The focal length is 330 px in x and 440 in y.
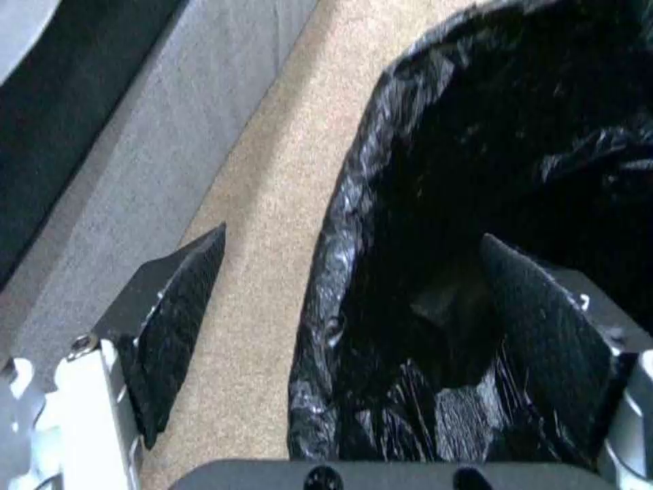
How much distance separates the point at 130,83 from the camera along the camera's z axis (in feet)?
0.919

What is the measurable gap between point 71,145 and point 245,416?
0.806 ft

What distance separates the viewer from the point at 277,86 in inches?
20.30

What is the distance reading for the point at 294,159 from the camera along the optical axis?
46.5 centimetres

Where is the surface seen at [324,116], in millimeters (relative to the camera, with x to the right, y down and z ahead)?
(-1, -141, 488)

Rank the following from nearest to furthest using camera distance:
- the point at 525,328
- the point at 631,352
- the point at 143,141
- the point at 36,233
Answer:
the point at 631,352 → the point at 525,328 → the point at 36,233 → the point at 143,141

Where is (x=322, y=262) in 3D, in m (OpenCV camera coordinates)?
(-0.001, 0.004, 0.104)

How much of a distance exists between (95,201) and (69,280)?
56 mm

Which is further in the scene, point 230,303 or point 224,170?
point 224,170

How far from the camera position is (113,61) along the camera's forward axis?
0.253m

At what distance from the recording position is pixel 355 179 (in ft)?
0.373

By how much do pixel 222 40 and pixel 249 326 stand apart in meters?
0.248

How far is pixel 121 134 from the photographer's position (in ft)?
0.956

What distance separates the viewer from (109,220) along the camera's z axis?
1.010ft

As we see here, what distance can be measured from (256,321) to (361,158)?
11.95 inches

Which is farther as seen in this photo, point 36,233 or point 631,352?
point 36,233

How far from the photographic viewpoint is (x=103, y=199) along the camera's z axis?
0.970 feet

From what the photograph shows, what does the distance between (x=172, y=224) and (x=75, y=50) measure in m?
0.198

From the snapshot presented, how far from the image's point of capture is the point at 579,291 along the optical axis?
8.0 cm

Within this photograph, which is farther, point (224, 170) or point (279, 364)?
point (224, 170)

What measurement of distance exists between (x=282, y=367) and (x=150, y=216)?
0.624ft

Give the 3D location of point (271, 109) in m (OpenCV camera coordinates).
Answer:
(-0.081, -0.151, 0.501)

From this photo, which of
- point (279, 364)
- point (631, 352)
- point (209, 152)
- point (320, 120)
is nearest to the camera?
point (631, 352)
